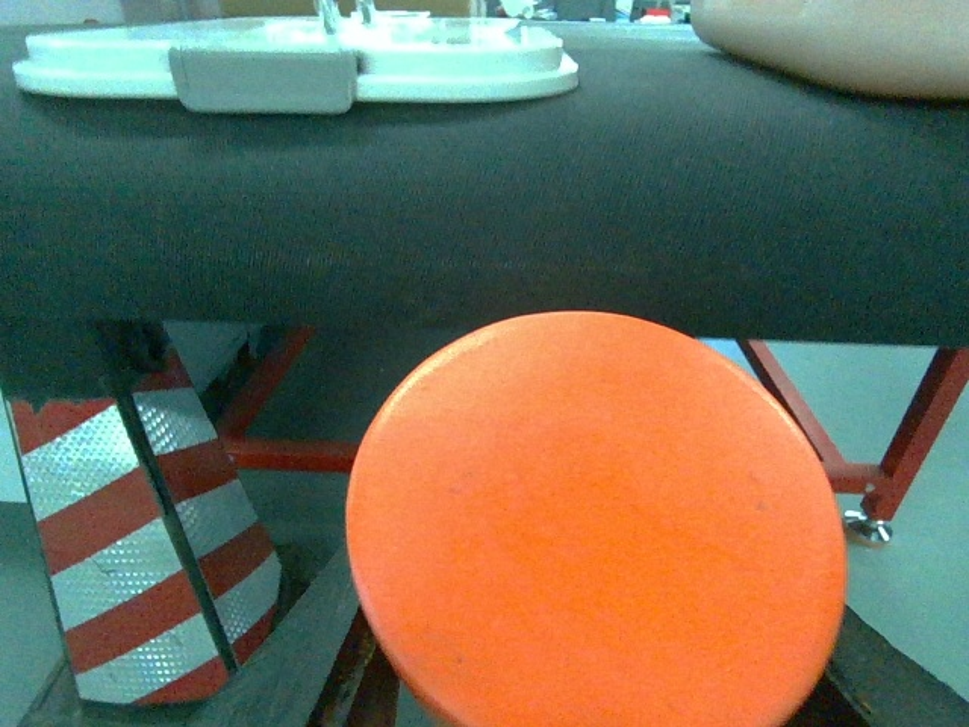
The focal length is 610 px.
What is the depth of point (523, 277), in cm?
19.7
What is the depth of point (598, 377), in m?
0.066
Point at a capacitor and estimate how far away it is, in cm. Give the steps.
Position in the image: (598, 523)
Edges: (345, 518), (839, 518)
Size in the image = 839 - 345 = 494 px
Physical size: about 5.2 cm
Distance = focal length * physical size / size in the image = 610 * 5.2 / 494 = 6.4 cm
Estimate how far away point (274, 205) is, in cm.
19.4
